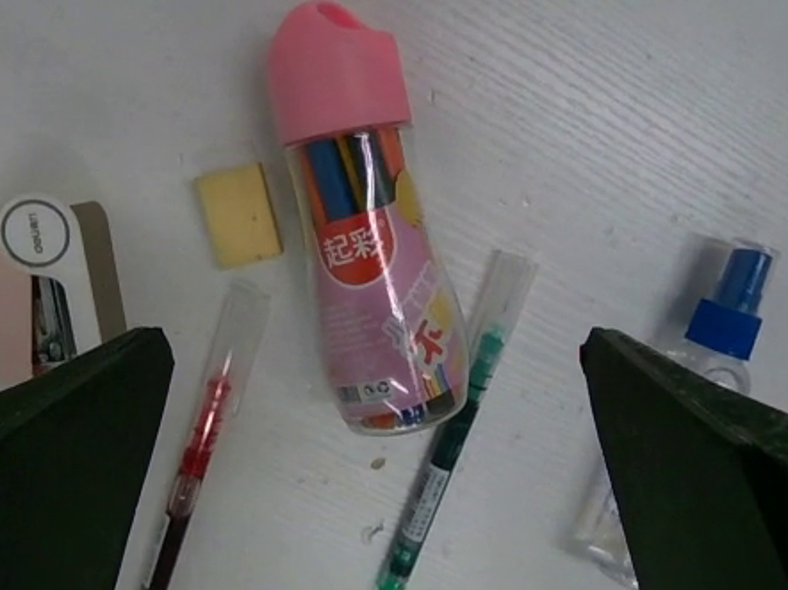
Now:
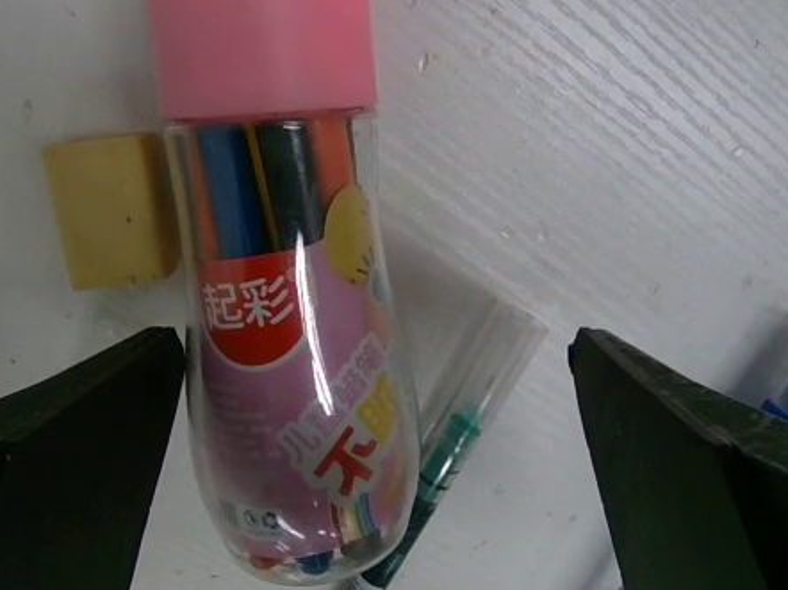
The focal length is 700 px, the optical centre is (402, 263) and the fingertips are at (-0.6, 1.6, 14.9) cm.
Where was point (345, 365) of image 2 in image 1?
[417, 279]
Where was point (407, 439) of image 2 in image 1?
[456, 332]
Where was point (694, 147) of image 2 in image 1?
[619, 130]
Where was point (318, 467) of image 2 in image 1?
[410, 346]
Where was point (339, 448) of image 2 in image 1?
[421, 333]
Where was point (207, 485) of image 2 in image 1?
[333, 380]
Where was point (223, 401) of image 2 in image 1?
[341, 315]
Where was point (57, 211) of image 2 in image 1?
[208, 217]
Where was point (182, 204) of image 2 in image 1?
[299, 193]
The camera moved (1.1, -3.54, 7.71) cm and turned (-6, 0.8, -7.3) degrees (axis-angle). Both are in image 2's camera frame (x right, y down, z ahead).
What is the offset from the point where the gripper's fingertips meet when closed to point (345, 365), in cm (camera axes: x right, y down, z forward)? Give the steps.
Same point in image 1: (417, 279)
Lens distortion: small
Corrected for the turn = (417, 279) rotated by (6, -0.8, 7.3) degrees = (410, 207)
Disparity in y = 207 - 365 = -158 px
Pixels from centre = 207 - 263 = -56 px
Depth = (focal length * move down - pixels from centre * move ahead) / disparity = (700 * (-3.54) - (-56) * 7.71) / (-158) = (-2478 - (-431.76)) / (-158) = -2046.24 / (-158) = 13.0 cm
Right of the camera = (x - centre x) * depth / focal length = (345 - 402) * 13.0 / 700 = -1.1 cm
Down from the camera = (y - centre y) * depth / focal length = (365 - 263) * 13.0 / 700 = 1.9 cm
Offset = (right, down, depth) - fingertips = (-1.1, 1.9, 13.0) - (-0.6, 1.6, 14.9) = (-0.5, 0.3, -1.9) cm
Between the fingers? maybe
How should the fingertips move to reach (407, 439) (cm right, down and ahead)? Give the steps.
Same point in image 1: (456, 332)
Lens distortion: small
Corrected for the turn = (456, 332) rotated by (6, -0.8, 7.3) degrees = (441, 264)
Disparity in y = 264 - 439 = -175 px
Pixels from centre = 264 - 263 = 1 px
Depth = (focal length * move down - pixels from centre * move ahead) / disparity = (700 * (-3.54) - 1 * 7.71) / (-175) = (-2478 - 7.71) / (-175) = -2485.71 / (-175) = 14.2 cm
Right of the camera = (x - centre x) * depth / focal length = (407 - 402) * 14.2 / 700 = 0.1 cm
Down from the camera = (y - centre y) * depth / focal length = (439 - 263) * 14.2 / 700 = 3.6 cm
Offset = (right, down, depth) - fingertips = (0.1, 3.6, 14.2) - (-0.6, 1.6, 14.9) = (0.7, 2.0, -0.7) cm
Between the fingers? yes
